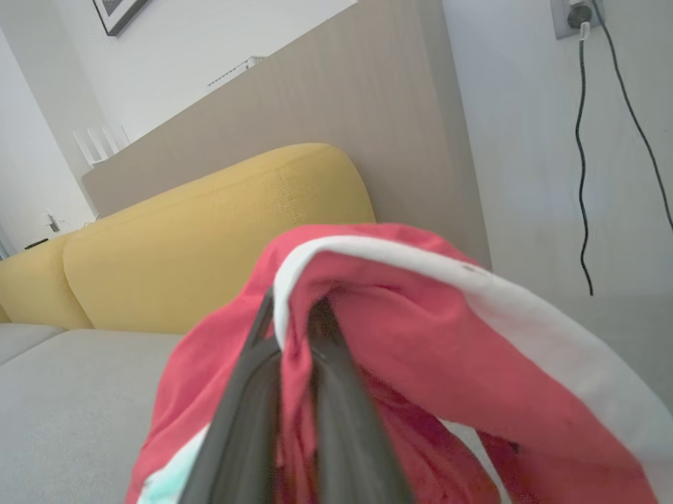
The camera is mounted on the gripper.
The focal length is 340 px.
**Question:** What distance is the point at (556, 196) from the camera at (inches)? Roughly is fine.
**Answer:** about 36 in

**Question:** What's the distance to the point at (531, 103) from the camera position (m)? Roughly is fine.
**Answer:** about 0.86 m

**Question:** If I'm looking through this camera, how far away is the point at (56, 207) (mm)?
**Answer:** about 1587 mm

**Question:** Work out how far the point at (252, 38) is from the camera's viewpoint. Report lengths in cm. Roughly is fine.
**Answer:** about 109 cm

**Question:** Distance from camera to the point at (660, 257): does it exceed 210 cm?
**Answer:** no

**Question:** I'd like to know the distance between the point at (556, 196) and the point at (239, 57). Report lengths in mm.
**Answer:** about 1026 mm

